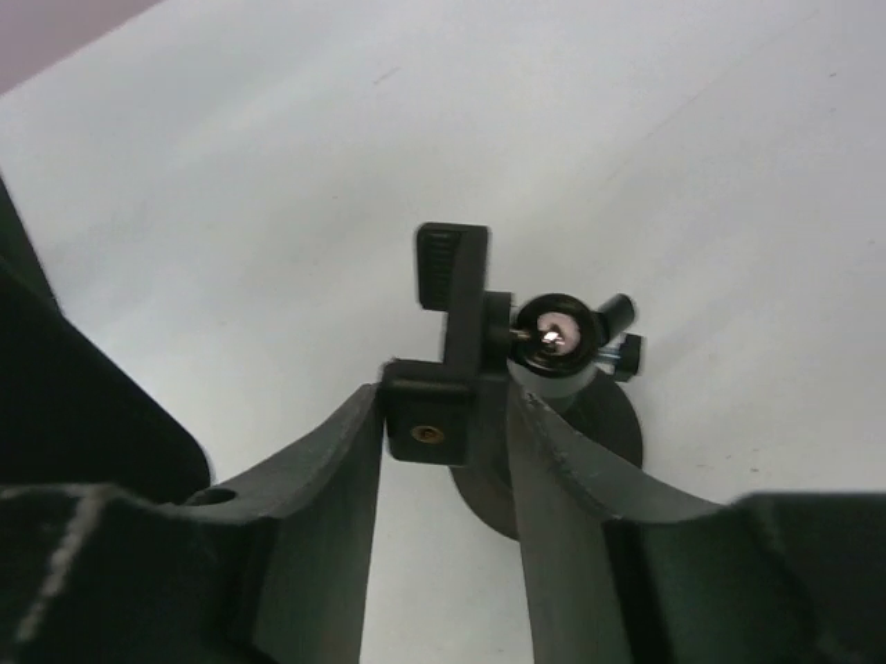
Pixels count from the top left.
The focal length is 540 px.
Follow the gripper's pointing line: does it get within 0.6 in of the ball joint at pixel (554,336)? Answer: nope
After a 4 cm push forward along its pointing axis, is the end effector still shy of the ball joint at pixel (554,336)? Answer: nope
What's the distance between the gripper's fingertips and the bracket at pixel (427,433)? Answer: roughly 1.1 cm
